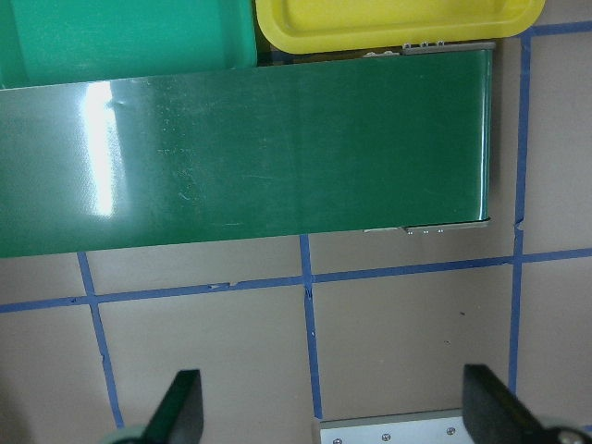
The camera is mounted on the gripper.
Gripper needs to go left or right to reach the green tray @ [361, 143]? right
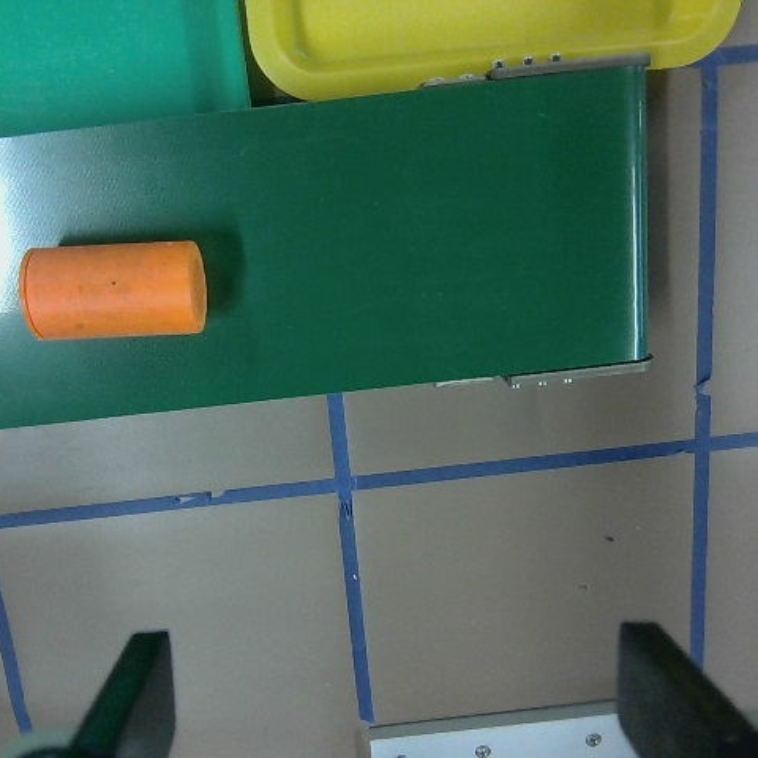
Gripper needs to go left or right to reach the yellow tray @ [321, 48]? left
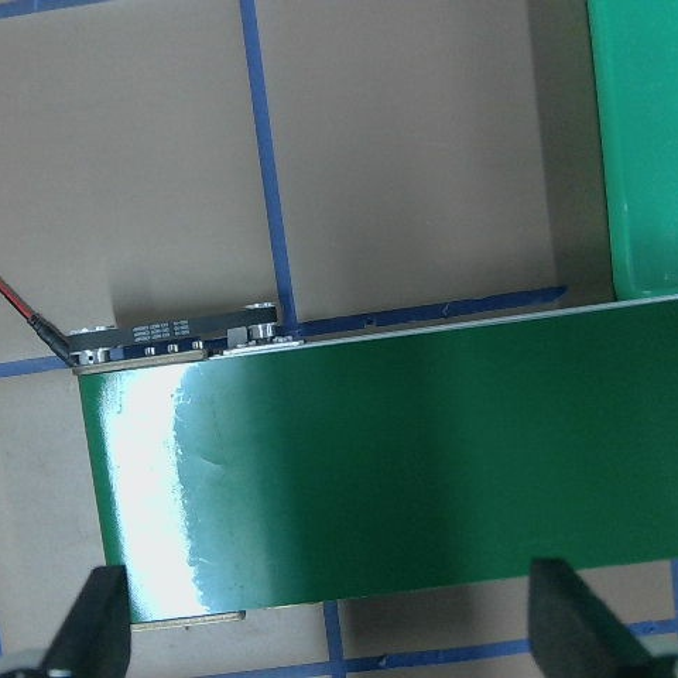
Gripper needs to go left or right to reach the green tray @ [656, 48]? right
